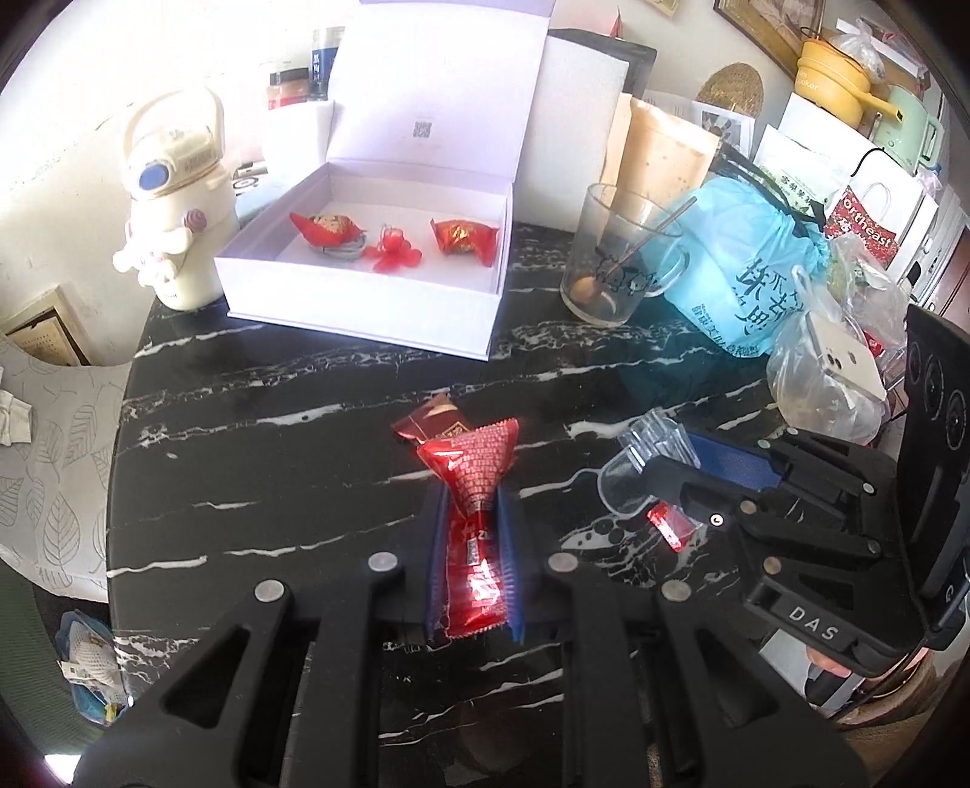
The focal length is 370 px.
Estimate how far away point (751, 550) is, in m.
0.085
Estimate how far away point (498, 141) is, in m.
0.339
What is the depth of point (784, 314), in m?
0.265
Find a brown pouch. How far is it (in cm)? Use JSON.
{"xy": [666, 157], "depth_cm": 32.4}
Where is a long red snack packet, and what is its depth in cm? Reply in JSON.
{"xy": [475, 490], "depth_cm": 11.2}
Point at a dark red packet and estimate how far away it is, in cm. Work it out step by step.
Pixel: (432, 422)
Opposite edges: (408, 442), (458, 409)
Span in pixels = √((458 - 408)² + (442 - 409)²) = 60 px
Physical span ≈ 3.9 cm
Distance from the camera = focal length × physical span / span in pixels = 370 × 3.9 / 60 = 24.1 cm
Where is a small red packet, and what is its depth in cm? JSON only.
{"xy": [669, 527], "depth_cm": 20.4}
